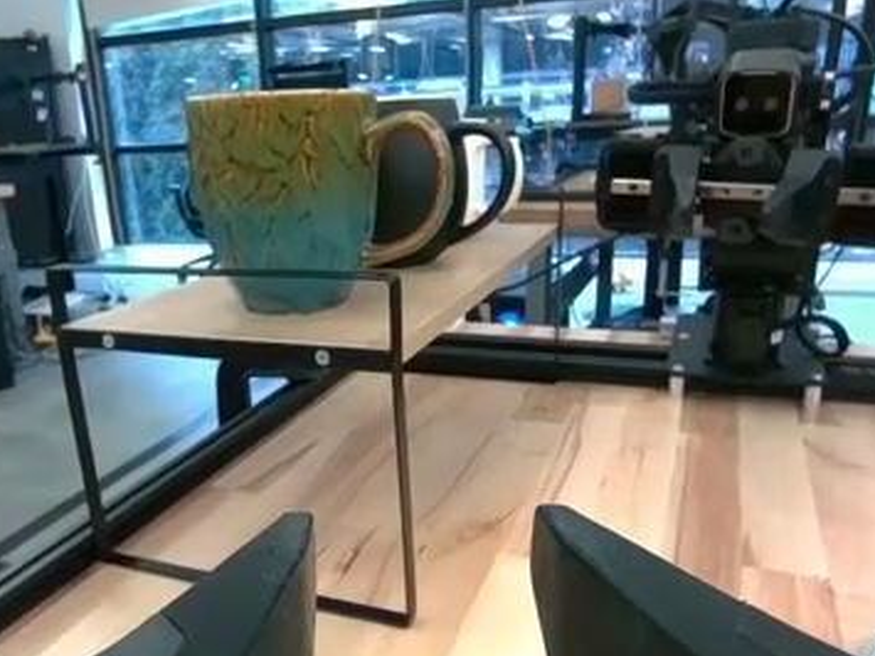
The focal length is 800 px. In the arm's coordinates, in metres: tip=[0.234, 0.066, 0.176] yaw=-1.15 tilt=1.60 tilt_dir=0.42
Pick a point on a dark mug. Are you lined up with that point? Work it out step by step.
Dark mug: pixel (430, 176)
Where the gripper would land if it went straight down: below the image
Gap right in the image ≈ 0.030 m
Gap up in the image ≈ 0.320 m
Image right, in the arm's axes = (cos(yaw), sin(yaw)) = (cos(-1.15), sin(-1.15)) = (0.408, -0.913)
Image up, in the arm's axes = (-sin(yaw), cos(yaw)) = (0.913, 0.408)
Move = gap right × image right + gap up × image up = 0.030 × (0.408, -0.913) + 0.320 × (0.913, 0.408) = (0.304, 0.103) m
New position = tip + move = (0.234, 0.066) + (0.304, 0.103) = (0.538, 0.169) m
Length of the move = √(0.304² + 0.103²) = 0.321 m
Lined up (within 0.02 m)? 0.321 ≥ 0.02, so no
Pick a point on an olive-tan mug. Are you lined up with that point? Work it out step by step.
Olive-tan mug: pixel (287, 164)
Where the gripper would land if it went straight down: below the image
Gap right in the image ≈ -0.040 m
Gap up in the image ≈ 0.307 m
Image right, in the arm's axes = (cos(yaw), sin(yaw)) = (cos(-1.15), sin(-1.15)) = (0.408, -0.913)
Image up, in the arm's axes = (-sin(yaw), cos(yaw)) = (0.913, 0.408)
Move = gap right × image right + gap up × image up = -0.040 × (0.408, -0.913) + 0.307 × (0.913, 0.408) = (0.264, 0.162) m
New position = tip + move = (0.234, 0.066) + (0.264, 0.162) = (0.498, 0.228) m
Length of the move = √(0.264² + 0.162²) = 0.310 m
Lined up (within 0.02 m)? 0.310 ≥ 0.02, so no
